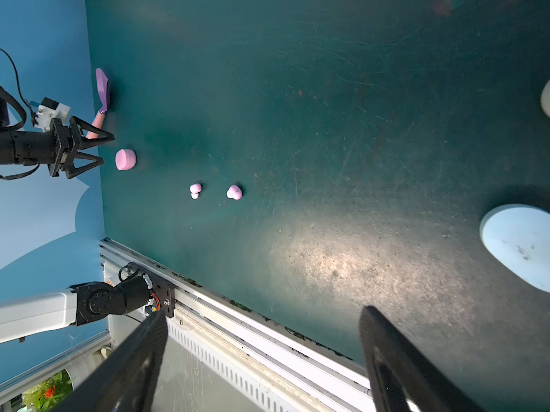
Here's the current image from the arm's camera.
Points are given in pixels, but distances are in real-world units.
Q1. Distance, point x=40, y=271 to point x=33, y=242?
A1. 7.6 centimeters.

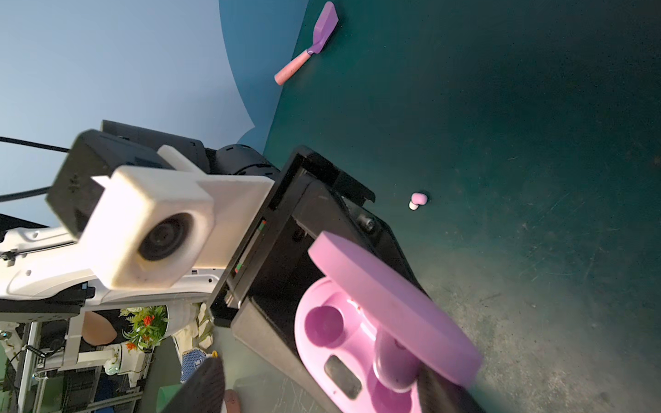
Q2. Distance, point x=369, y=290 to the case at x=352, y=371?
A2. 3.9 centimeters.

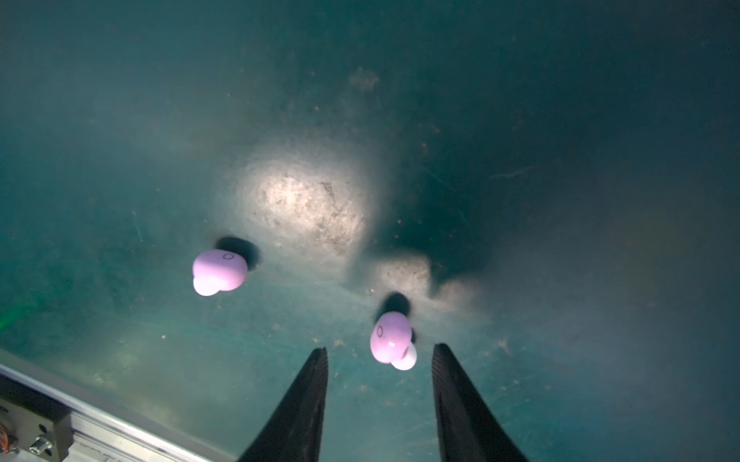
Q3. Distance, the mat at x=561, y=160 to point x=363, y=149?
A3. 6.6 centimeters.

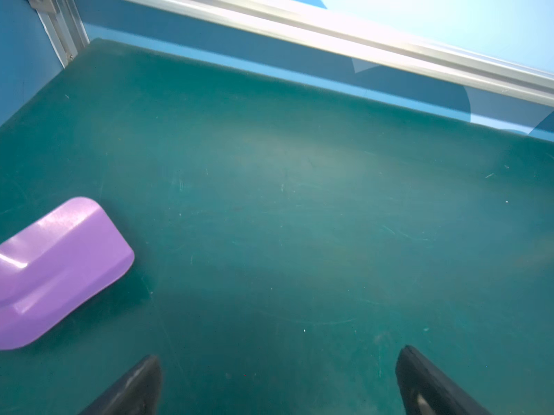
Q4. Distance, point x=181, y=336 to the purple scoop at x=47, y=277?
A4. 8.8 centimeters.

